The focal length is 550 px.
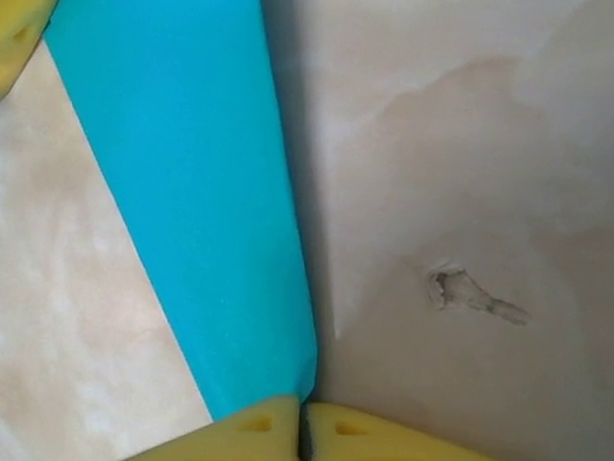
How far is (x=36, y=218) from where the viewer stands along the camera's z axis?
0.128 m

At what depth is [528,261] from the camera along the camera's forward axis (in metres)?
0.070

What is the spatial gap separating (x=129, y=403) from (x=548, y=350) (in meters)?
0.089

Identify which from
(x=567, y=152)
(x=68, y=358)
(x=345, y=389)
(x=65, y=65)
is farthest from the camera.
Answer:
(x=68, y=358)

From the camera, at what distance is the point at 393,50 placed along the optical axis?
7.4 cm

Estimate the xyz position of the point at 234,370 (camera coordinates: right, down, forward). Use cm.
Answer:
(-1.3, 2.5, 10.0)

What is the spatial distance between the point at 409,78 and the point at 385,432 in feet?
0.161

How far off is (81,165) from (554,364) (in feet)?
0.317

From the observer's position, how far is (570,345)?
69 mm

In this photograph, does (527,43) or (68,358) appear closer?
(527,43)

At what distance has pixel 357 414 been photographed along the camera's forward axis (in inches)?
3.25

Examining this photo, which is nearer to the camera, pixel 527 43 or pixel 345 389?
pixel 527 43

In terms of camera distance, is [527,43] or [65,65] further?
[65,65]

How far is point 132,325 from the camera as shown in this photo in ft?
0.377

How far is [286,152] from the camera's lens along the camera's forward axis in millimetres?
86

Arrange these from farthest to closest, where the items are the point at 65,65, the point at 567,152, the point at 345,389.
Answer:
the point at 65,65, the point at 345,389, the point at 567,152

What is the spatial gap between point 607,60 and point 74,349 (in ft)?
0.397

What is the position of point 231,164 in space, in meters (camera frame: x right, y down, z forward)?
(-0.013, -0.011, 0.091)

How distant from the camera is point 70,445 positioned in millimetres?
136

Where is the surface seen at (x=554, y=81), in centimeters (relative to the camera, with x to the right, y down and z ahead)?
(2.9, -1.8, 6.4)

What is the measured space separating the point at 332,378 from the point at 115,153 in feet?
0.197

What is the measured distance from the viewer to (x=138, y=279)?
0.365ft
